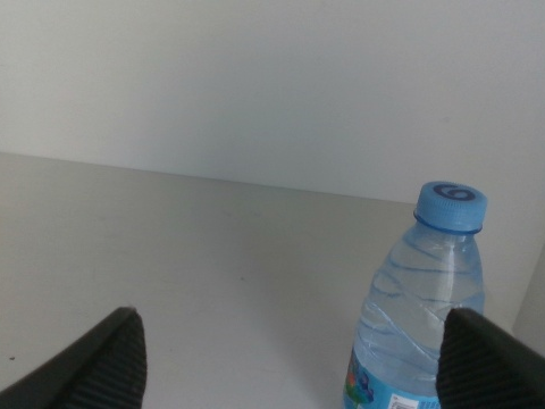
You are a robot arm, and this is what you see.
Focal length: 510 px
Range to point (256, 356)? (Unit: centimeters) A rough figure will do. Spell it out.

thirty-seven centimetres

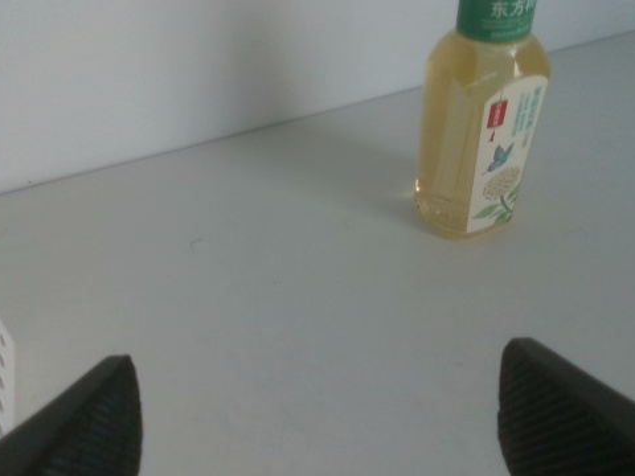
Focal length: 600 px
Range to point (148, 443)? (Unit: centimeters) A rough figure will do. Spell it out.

thirty-four centimetres

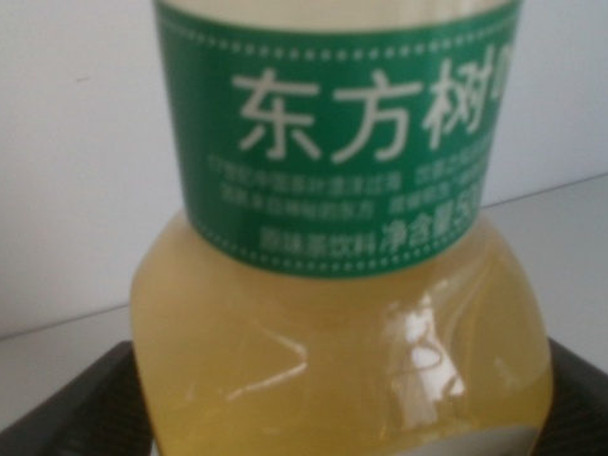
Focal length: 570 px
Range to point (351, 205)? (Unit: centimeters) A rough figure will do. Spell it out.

thirty-two centimetres

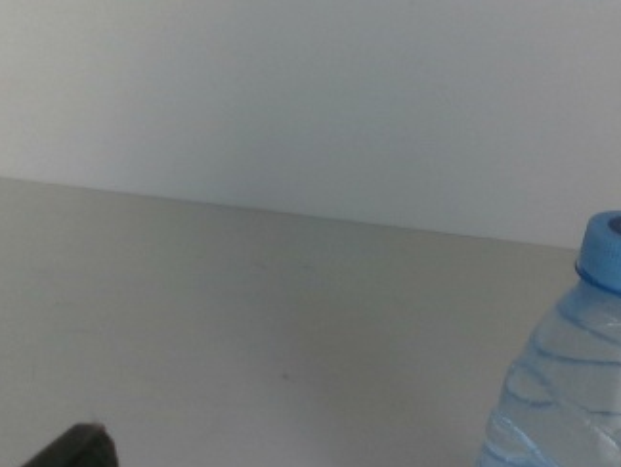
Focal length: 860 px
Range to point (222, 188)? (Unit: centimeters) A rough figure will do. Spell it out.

sixty-six centimetres

